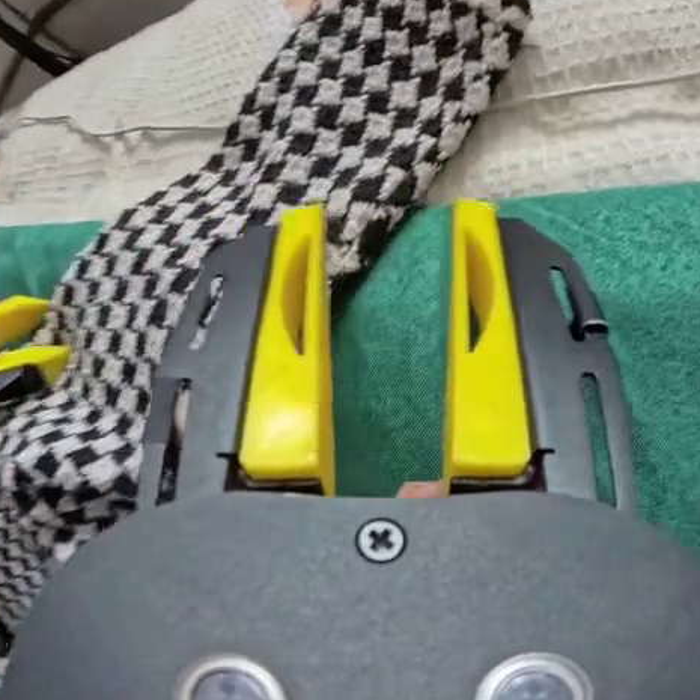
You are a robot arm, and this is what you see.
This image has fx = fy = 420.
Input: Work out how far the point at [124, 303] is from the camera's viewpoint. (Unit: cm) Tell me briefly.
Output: The depth at the point at [124, 303] is 24 cm.
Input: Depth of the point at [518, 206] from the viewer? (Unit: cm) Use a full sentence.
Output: The range from the camera to the point at [518, 206] is 17 cm.
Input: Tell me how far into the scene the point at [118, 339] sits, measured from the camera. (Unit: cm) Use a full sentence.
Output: From the lens, the point at [118, 339] is about 24 cm away.
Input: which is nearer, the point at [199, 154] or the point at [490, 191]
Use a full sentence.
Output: When the point at [199, 154] and the point at [490, 191] are compared by distance to the camera, the closer is the point at [490, 191].
